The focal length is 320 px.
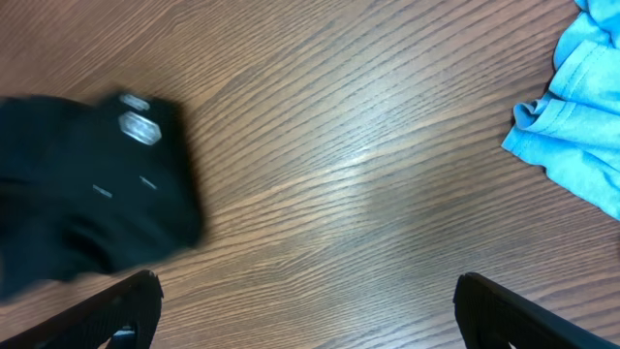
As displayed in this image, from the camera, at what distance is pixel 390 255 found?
29.1 cm

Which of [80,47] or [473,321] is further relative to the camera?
[80,47]

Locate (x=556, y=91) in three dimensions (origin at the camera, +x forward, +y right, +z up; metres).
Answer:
(0.225, 0.180, 0.059)

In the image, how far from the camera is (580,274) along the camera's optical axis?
0.816 feet

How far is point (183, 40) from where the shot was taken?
0.335 m

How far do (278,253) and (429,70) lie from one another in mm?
224

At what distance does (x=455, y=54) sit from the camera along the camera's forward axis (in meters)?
0.261

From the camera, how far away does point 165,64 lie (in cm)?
34.5

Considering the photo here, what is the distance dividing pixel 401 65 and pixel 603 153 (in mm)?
161

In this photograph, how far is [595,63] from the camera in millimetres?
213

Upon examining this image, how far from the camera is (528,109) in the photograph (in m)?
0.234

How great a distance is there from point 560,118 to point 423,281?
167mm

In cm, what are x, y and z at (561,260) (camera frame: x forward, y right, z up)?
(25.2, 20.6, -7.1)

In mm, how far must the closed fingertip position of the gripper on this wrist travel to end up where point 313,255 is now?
223

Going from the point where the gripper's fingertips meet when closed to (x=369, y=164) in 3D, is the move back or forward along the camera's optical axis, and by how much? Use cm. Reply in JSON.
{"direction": "forward", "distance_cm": 19.5}

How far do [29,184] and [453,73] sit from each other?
1.556ft

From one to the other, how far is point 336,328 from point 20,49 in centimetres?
51.9

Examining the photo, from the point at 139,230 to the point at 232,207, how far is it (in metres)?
0.100

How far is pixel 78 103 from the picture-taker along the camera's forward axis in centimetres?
37.8

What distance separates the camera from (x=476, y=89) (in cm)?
25.9

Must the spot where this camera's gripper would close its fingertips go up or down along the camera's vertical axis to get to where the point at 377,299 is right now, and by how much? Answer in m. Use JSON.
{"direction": "down", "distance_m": 0.085}

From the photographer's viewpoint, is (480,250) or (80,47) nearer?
(480,250)

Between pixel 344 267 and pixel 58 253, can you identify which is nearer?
pixel 344 267

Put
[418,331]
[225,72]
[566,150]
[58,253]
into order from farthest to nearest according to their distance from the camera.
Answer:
[58,253] → [225,72] → [418,331] → [566,150]

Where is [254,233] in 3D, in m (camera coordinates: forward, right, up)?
(0.330, -0.055, -0.063)

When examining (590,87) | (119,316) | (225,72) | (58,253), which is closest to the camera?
(119,316)

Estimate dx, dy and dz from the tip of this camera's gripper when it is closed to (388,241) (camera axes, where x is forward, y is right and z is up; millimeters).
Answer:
(196, 76, -29)
